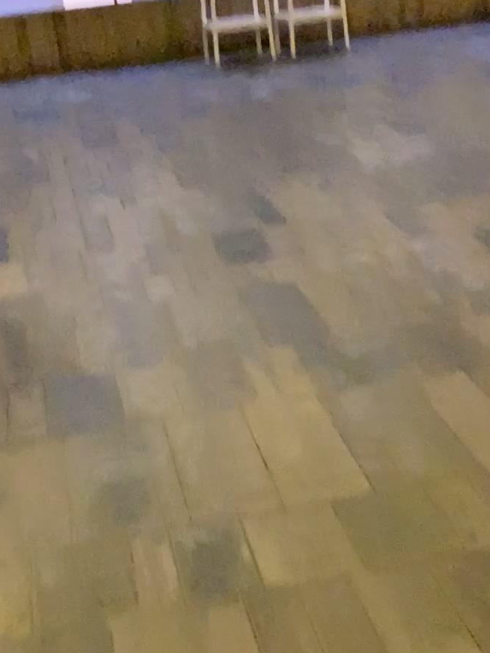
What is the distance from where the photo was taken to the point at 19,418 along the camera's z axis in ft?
10.2

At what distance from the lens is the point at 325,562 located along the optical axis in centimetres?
229

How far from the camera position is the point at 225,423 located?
298 cm

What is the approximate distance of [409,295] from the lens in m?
3.79

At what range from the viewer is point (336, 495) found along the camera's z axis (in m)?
2.55

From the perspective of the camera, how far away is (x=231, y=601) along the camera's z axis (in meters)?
2.20

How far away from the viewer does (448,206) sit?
4618 mm

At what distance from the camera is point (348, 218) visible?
15.3 ft

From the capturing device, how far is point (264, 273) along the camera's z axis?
4.15 meters
